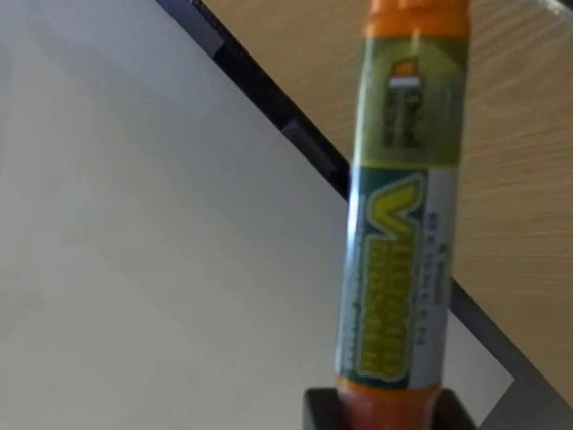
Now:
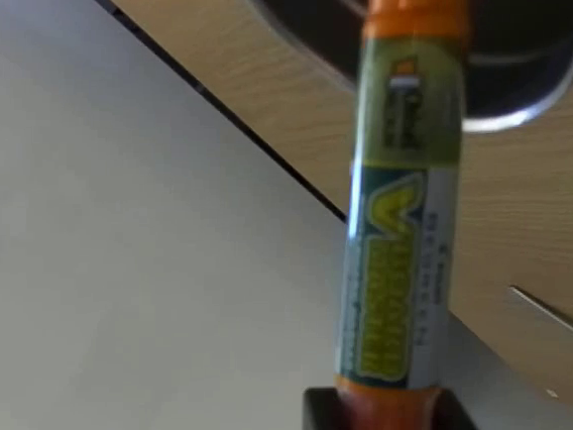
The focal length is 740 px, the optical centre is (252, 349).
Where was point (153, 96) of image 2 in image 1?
[244, 138]
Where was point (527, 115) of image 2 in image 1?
out of view
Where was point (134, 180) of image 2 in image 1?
[219, 216]
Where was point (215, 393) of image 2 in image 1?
out of view
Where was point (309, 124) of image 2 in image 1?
hidden
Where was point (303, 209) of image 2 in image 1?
hidden
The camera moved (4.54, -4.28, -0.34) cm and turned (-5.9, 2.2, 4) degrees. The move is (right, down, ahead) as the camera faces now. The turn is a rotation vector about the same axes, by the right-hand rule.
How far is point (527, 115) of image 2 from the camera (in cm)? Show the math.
Match in image 1: out of view, so can't triangulate
Estimated depth ~ 16.1 cm
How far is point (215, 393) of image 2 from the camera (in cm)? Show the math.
Match in image 1: out of view, so can't triangulate
Estimated depth ~ 86.6 cm
